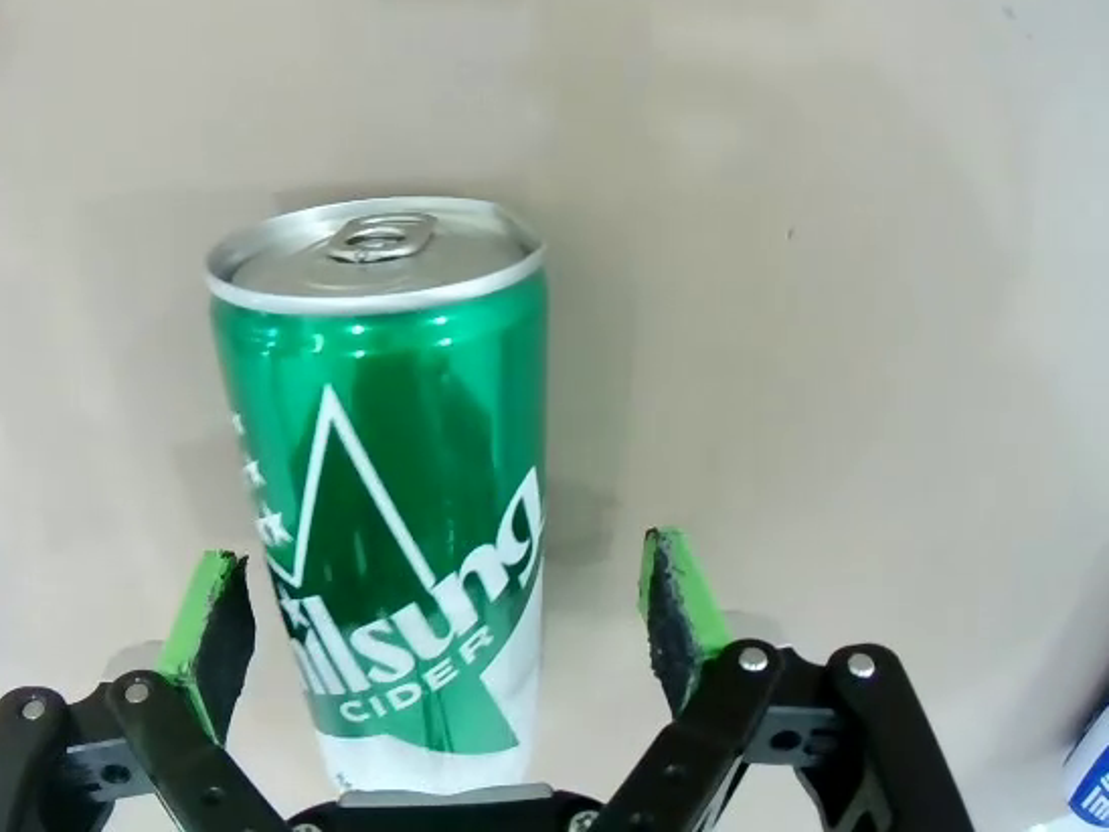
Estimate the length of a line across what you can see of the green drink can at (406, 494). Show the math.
True size ≈ 4.7 cm
Edge pixels: (251, 494), (545, 494)
Size in the image = 545 - 251 = 294 px
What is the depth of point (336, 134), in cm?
12.7
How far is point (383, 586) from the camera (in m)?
0.11
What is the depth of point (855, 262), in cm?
12.7
